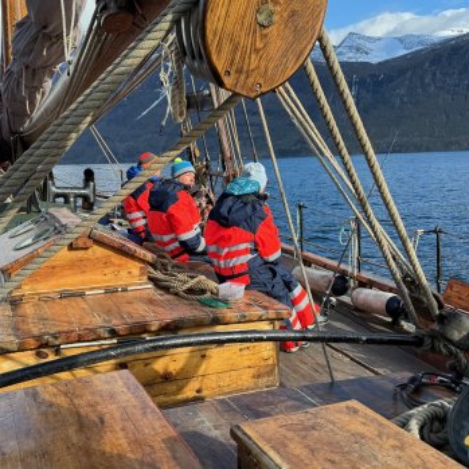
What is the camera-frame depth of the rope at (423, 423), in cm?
224.8
